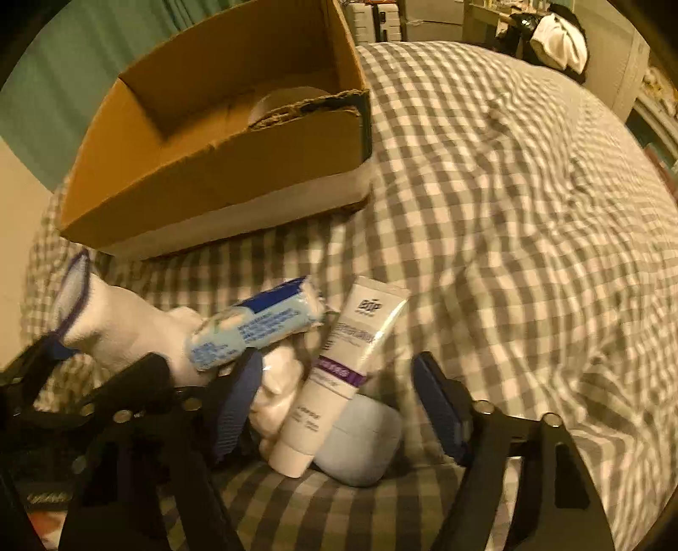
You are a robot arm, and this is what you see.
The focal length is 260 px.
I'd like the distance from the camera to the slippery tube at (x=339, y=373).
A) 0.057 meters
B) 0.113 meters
B)
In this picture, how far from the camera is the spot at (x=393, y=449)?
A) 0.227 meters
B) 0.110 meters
B)
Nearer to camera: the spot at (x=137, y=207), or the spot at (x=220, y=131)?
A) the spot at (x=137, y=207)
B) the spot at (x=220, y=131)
A)
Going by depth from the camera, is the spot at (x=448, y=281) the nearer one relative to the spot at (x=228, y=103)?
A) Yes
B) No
A)
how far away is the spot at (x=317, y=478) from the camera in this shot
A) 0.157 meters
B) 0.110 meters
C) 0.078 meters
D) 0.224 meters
B)
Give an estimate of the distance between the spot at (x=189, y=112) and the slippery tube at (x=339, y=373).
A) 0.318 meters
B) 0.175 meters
A)
